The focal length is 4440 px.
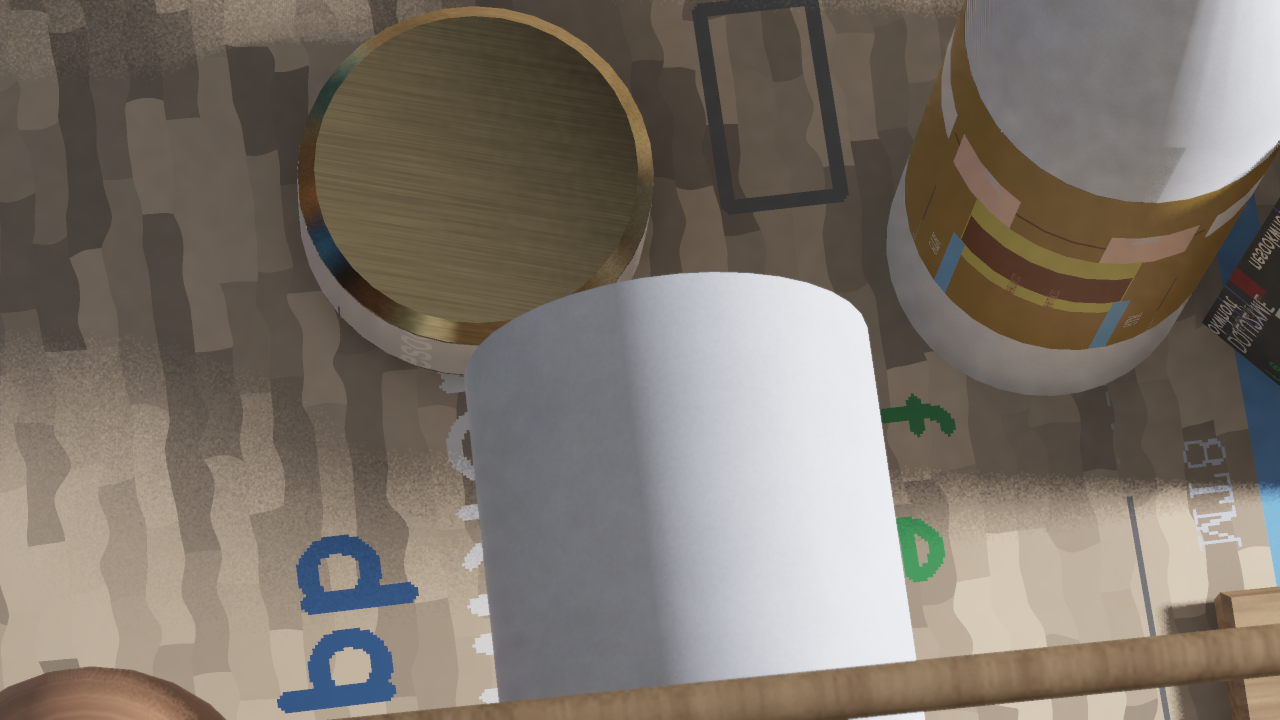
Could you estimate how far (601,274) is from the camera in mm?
1050

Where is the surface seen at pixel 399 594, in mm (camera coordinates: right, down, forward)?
(-57, 56, 1061)

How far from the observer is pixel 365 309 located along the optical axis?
3.443 feet

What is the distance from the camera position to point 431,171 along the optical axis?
105.4cm

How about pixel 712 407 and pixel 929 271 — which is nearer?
pixel 712 407

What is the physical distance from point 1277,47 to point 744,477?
0.19m

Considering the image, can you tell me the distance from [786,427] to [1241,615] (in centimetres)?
32.3

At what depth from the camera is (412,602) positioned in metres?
1.06

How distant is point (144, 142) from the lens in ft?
3.57

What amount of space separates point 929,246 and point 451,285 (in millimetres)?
113

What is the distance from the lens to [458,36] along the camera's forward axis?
1064 mm

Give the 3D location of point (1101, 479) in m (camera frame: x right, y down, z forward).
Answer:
(0.112, 0.029, 1.079)

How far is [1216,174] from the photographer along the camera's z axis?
92.9 centimetres

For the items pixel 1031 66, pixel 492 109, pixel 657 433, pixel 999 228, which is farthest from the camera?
pixel 492 109

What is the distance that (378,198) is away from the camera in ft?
3.45

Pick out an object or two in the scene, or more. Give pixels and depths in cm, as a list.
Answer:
- can (469,180): 105.4 cm

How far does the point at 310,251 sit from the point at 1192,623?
23.0 centimetres

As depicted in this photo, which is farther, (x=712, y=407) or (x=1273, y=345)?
(x=1273, y=345)
